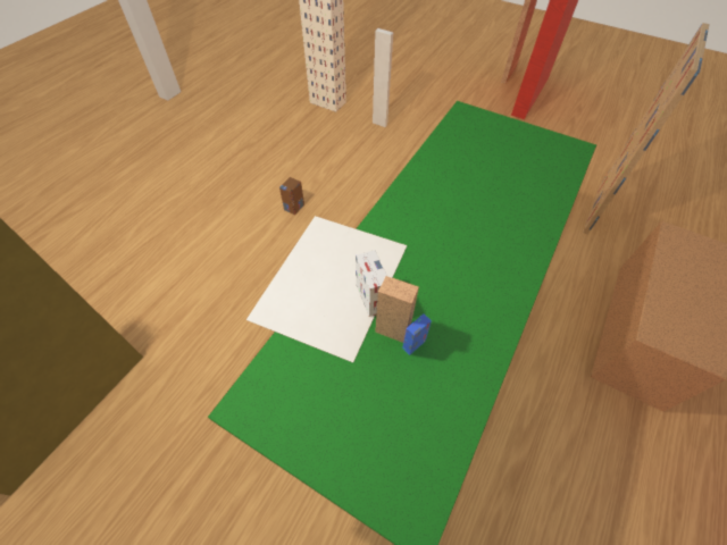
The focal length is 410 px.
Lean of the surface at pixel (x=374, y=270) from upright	90°
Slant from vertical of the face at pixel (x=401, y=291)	90°
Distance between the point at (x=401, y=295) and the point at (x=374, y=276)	0.132 m
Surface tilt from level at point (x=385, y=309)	90°
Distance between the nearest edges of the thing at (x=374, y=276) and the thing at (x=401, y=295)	0.013 m
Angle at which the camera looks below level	55°
